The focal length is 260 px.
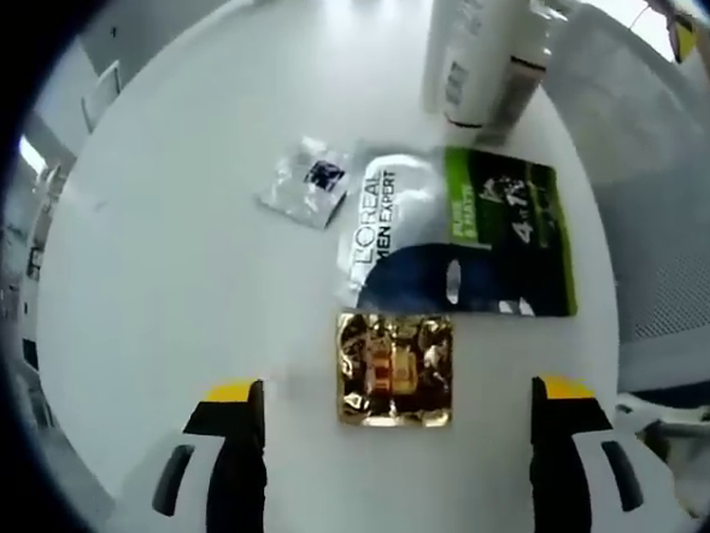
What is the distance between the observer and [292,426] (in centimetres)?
12.4

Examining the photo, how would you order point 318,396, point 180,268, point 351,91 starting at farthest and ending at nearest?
point 351,91, point 180,268, point 318,396

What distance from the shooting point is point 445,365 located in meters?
0.12

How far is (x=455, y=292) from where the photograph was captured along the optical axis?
13.2 cm

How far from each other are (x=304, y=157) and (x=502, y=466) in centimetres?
24.8

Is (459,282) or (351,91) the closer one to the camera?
(459,282)

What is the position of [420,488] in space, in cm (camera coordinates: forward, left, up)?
(10.4, -3.3, -13.1)

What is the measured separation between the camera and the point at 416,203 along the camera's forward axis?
0.490 feet

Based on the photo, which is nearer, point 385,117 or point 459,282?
point 459,282

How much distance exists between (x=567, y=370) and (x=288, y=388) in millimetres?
174

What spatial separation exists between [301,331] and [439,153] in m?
0.15

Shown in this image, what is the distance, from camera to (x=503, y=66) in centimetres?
8.5

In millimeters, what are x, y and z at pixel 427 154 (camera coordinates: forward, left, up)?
(161, -49, 79)

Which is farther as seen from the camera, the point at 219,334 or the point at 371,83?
the point at 371,83

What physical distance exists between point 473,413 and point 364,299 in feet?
0.30

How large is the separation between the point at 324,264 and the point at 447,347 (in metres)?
0.08

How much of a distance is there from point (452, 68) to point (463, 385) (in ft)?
0.58

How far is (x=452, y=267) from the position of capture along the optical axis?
136 millimetres

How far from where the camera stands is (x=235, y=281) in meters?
0.15

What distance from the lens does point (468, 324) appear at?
12.9 cm

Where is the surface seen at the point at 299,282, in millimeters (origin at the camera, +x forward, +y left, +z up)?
(147, 33, -9)

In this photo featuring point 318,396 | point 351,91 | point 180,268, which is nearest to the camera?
point 318,396

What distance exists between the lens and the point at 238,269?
0.15m
